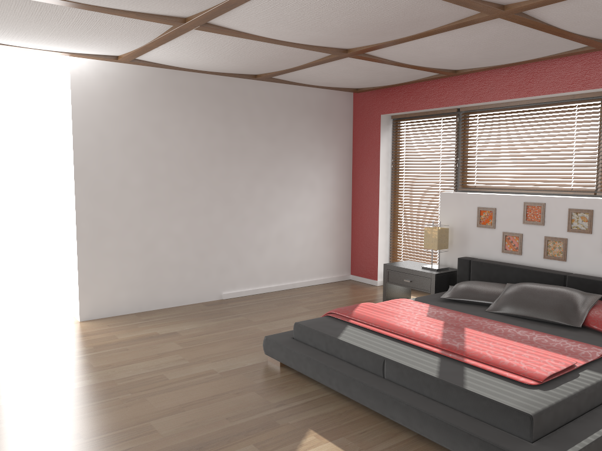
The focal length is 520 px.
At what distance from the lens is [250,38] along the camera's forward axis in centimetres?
376

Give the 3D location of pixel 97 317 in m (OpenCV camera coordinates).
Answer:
(-1.94, 0.88, 4.98)

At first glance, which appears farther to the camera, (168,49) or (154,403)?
(168,49)

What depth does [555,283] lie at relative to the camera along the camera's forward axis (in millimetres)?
4387

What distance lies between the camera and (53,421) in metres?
2.92

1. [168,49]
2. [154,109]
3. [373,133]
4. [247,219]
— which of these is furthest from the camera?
[373,133]

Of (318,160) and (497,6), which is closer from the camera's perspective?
(497,6)

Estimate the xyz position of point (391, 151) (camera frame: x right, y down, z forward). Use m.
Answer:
(1.12, -0.91, 6.40)

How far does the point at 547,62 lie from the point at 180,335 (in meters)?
4.02

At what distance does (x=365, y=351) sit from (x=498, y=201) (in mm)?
2514

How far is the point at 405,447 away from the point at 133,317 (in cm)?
320

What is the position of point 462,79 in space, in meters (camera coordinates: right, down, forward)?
(1.66, -1.50, 5.34)

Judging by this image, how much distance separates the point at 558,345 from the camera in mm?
3227

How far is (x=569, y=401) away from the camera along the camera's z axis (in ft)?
8.38

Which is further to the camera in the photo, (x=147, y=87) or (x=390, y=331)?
(x=147, y=87)

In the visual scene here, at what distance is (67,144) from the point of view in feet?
15.9

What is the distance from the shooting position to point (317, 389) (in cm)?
338

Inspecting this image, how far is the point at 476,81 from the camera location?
5211 millimetres

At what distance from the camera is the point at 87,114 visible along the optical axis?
477 centimetres

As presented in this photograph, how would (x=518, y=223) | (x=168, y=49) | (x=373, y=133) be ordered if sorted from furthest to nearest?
(x=373, y=133)
(x=518, y=223)
(x=168, y=49)

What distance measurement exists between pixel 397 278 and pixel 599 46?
9.05 feet

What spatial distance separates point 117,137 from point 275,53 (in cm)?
180

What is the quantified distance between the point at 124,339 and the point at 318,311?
6.23ft
